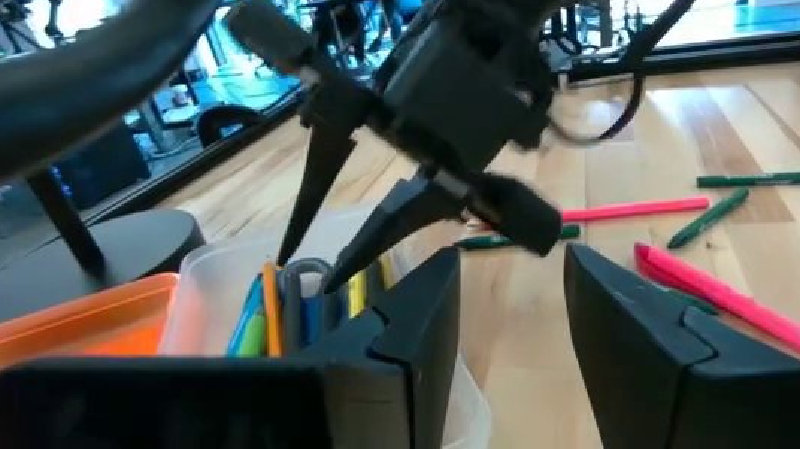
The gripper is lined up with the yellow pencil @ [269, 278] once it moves 0.138m to the left and 0.105m down.
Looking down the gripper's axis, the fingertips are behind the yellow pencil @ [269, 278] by 0.170m.
